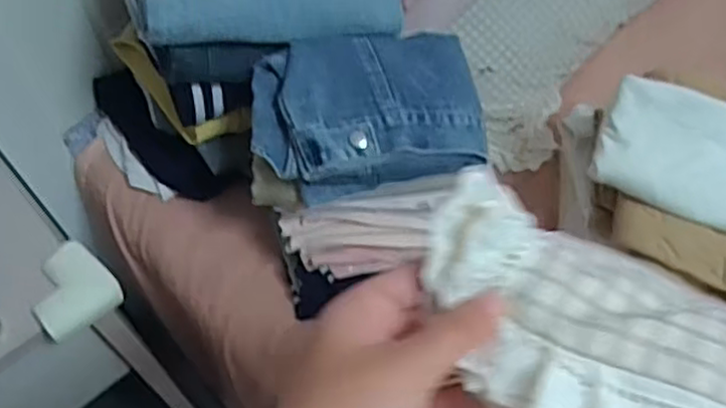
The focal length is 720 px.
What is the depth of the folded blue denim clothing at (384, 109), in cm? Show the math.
Edge pixels: (252, 119), (482, 119)
Physical size: about 23.7 cm
Apparent size = 482 - 252 = 230 px
Depth = focal length * physical size / apparent size = 720 * 23.7 / 230 = 74.2 cm
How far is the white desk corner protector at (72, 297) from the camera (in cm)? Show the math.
Edge pixels: (34, 316), (106, 267)
Physical size: about 6.4 cm
Apparent size = sqrt((106 - 34)^2 + (316 - 267)^2) = 87 px
Depth = focal length * physical size / apparent size = 720 * 6.4 / 87 = 53.0 cm
